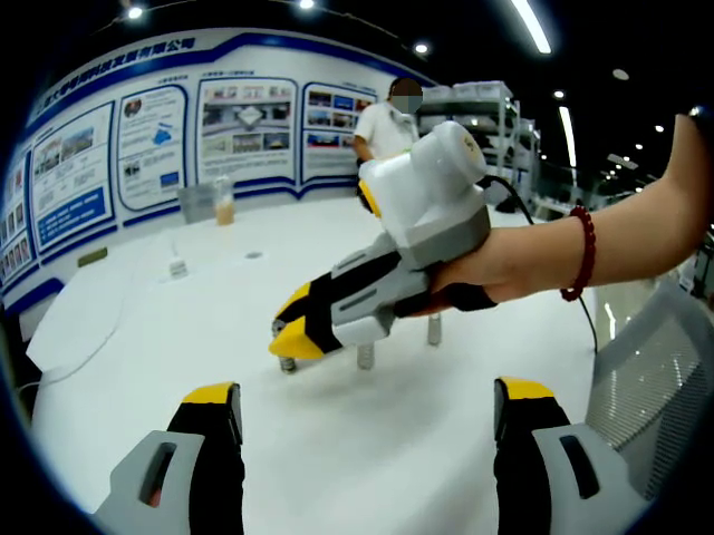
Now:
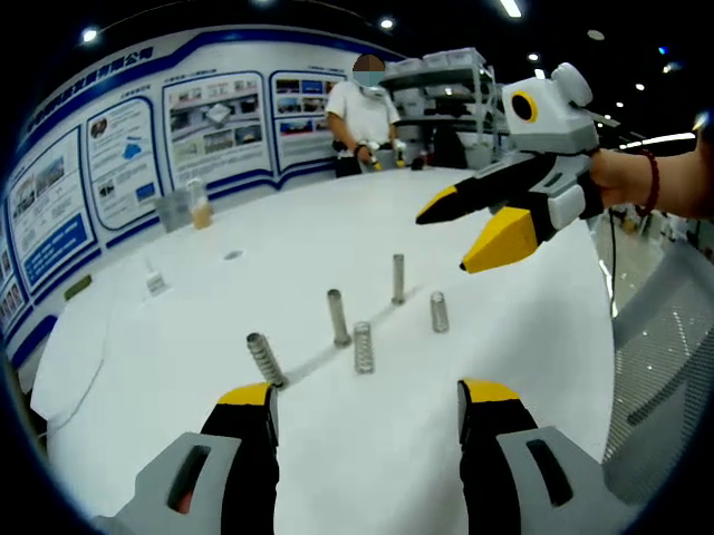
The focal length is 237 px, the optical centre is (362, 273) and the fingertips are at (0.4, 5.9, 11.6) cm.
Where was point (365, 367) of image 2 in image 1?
[366, 364]
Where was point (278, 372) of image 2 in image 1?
[289, 359]
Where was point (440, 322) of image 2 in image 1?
[434, 336]
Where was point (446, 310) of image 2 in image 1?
[441, 326]
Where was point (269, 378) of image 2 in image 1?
[281, 362]
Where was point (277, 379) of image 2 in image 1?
[288, 363]
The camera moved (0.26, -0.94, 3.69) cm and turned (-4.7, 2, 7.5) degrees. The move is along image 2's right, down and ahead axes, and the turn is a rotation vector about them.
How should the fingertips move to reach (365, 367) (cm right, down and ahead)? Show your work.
Same point in image 1: (366, 364)
Lens distortion: small
Corrected for the turn = (366, 364) rotated by (4.7, -2, -7.5) degrees = (368, 342)
Shift in y = 342 - 367 = -25 px
Pixels from centre = 342 - 273 = 69 px
Depth = (focal length · move down - pixels from centre · move ahead) / shift = (237 · (-0.94) - 69 · 3.69) / (-25) = (-222.78 - 254.61) / (-25) = -477.39 / (-25) = 19.1 cm
Right of the camera ≈ 0.2 cm
Down from the camera ≈ 8.0 cm
Offset = (right, down, depth) - fingertips = (0.2, 8.0, 19.1) - (0.4, 5.9, 11.6) = (-0.2, 2.1, 7.5) cm
Between the fingers? no
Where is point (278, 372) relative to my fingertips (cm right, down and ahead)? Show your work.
Same point in image 1: (289, 359)
Lens distortion: too large to triangulate
Depth by eye ≈ 17.0 cm
Right of the camera ≈ -6.8 cm
Down from the camera ≈ 8.0 cm
Offset = (right, down, depth) - fingertips = (-6.8, 8.0, 17.0) - (0.4, 5.9, 11.6) = (-7.2, 2.1, 5.4) cm
Between the fingers? no
